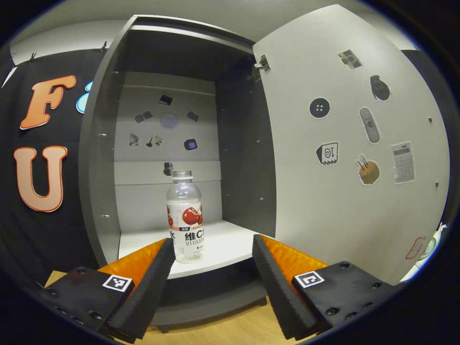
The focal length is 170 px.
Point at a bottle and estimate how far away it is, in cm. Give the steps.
Position in the image: (183, 195)
Edges: (167, 218), (202, 215)
Size in pixels = √((202 − 167)² + (218 − 215)²) = 35 px
Actual size ≈ 6.3 cm
Distance from the camera = focal length × actual size / size in pixels = 170 × 6.3 / 35 = 30.6 cm
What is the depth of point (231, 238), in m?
0.400
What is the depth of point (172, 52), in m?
0.414
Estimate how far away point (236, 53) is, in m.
0.414
